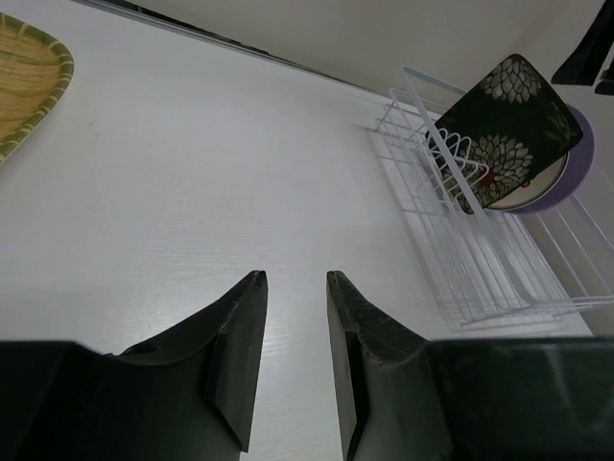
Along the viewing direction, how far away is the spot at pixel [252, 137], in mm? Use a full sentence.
In camera coordinates, the spot at pixel [252, 137] has a depth of 495 mm.
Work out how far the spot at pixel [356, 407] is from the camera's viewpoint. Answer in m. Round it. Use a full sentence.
From the lens, the spot at pixel [356, 407] is about 0.07 m away.
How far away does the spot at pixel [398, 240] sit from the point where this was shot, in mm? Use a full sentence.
From the viewpoint of this photo, the spot at pixel [398, 240] is 524 mm away.
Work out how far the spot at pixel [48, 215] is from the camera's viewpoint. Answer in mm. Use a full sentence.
The spot at pixel [48, 215] appears at a camera distance of 314 mm.
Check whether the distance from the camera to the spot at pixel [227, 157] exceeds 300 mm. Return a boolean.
True
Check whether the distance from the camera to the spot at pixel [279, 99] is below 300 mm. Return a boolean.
False
